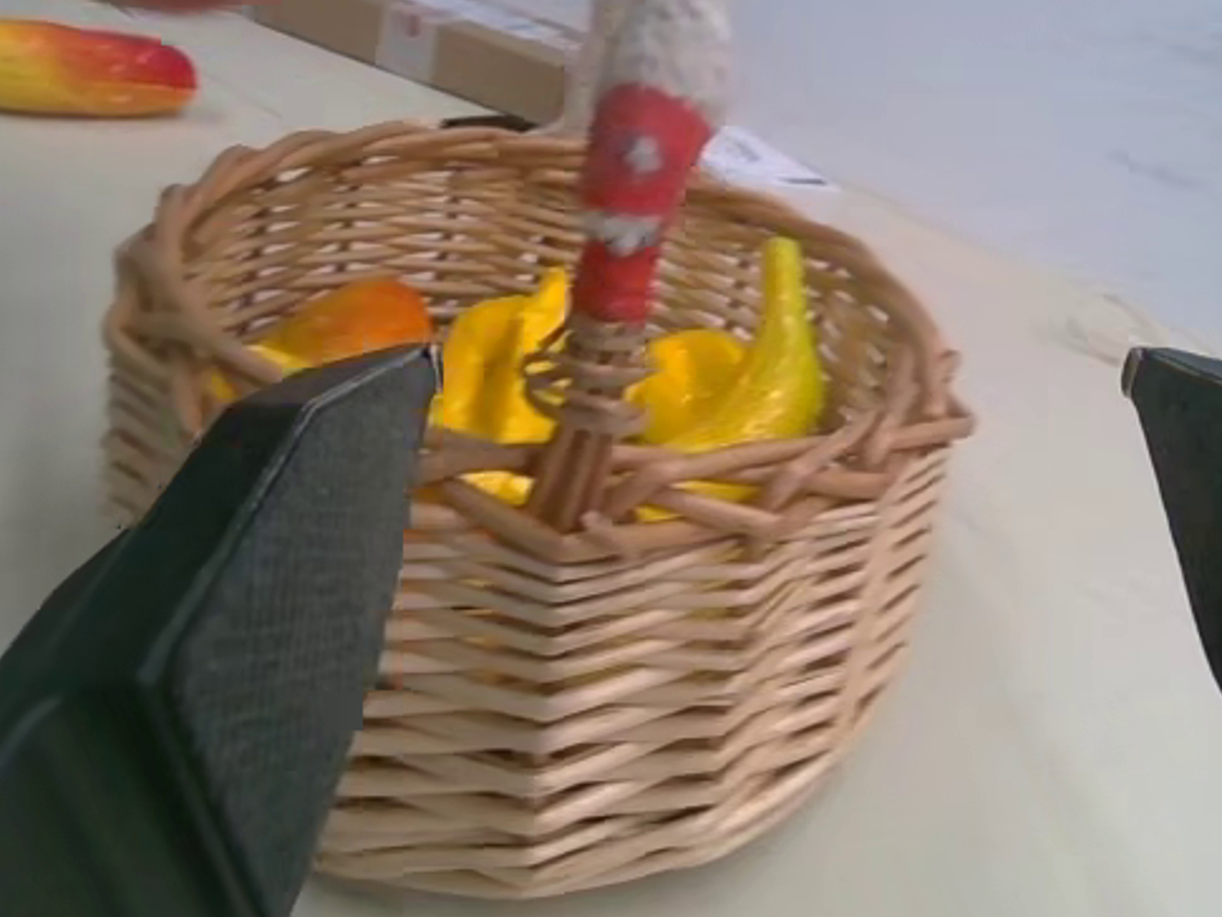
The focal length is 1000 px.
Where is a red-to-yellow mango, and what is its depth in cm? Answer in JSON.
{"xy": [61, 64], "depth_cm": 47.2}
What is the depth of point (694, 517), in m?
0.16
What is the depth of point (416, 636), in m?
0.16
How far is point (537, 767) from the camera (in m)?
0.17
